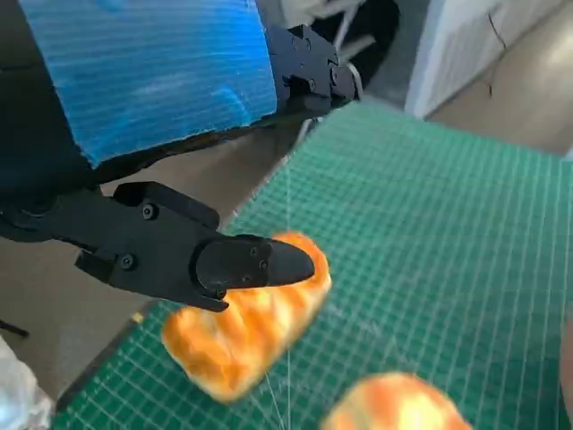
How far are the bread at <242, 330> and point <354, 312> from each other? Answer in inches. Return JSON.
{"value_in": 3.4}
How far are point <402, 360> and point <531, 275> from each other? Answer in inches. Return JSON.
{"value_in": 5.1}
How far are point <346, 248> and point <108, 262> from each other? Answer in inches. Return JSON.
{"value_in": 8.9}
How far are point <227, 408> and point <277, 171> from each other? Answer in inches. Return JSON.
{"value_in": 8.4}
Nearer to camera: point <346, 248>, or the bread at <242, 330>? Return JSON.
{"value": "bread at <242, 330>"}
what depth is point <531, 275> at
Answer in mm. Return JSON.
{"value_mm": 268}
